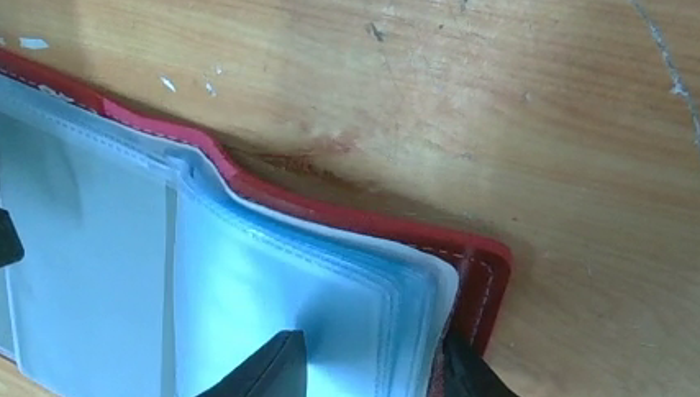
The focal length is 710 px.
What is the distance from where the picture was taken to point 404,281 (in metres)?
0.136

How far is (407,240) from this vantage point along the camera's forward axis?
0.460ft

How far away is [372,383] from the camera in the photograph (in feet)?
0.494

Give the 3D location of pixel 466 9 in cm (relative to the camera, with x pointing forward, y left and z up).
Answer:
(12.0, -2.0, 3.1)

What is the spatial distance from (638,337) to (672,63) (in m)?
0.052

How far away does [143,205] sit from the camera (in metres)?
0.167

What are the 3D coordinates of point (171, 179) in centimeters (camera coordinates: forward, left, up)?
(15.9, 3.9, 0.4)

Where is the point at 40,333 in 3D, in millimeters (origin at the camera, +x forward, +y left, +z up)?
(209, 90, -40)

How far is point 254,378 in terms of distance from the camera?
11.2 centimetres

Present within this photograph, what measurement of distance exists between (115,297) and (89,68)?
59 mm

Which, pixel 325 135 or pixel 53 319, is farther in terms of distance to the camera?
pixel 53 319

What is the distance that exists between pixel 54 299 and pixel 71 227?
0.094 ft

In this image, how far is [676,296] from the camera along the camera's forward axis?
122 mm

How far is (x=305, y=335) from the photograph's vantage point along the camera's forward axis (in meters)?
0.155

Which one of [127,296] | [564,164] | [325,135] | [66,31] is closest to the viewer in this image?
[564,164]

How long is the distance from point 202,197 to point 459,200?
56 mm

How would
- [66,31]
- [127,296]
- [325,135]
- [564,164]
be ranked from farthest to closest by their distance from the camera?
[127,296]
[66,31]
[325,135]
[564,164]

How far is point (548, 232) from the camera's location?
129mm

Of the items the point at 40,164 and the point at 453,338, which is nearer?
the point at 453,338

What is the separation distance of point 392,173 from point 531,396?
5.6 centimetres

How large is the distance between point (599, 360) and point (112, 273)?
4.75 inches

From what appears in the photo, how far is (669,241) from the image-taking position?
119 mm
